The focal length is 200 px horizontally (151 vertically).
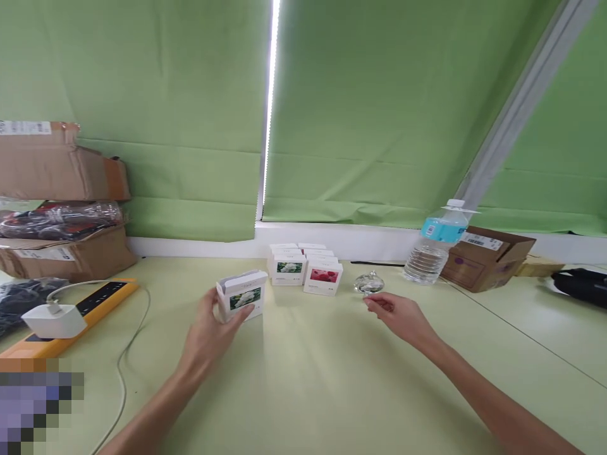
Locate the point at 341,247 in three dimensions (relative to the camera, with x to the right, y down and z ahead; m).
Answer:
(0.121, 0.087, 0.666)

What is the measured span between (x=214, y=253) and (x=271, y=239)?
187mm

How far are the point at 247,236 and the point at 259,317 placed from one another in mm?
285

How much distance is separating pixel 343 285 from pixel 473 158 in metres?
0.69

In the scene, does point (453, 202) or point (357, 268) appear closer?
point (453, 202)

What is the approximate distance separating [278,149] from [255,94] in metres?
0.18

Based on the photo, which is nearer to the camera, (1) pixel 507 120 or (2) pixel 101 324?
(2) pixel 101 324

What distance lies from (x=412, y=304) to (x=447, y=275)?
1.260 ft

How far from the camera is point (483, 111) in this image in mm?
598

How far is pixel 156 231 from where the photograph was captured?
1.812 ft

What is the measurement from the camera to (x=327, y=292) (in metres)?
0.49

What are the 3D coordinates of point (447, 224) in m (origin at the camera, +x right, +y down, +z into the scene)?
(0.354, -0.009, 0.518)

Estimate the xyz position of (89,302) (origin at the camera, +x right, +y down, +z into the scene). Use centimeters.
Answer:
(-42.3, 19.6, 36.6)

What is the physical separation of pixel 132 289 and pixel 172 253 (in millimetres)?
190

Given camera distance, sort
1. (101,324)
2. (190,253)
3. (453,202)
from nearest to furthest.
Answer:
(101,324)
(453,202)
(190,253)

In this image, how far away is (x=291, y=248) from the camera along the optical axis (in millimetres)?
544

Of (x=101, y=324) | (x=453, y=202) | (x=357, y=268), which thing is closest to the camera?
(x=101, y=324)

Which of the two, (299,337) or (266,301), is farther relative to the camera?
(266,301)

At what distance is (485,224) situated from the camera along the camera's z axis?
2.809 feet

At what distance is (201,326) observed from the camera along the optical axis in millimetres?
285

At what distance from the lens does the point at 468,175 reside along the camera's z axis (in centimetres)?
69.2

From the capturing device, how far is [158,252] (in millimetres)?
582

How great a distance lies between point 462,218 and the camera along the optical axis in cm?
51.5
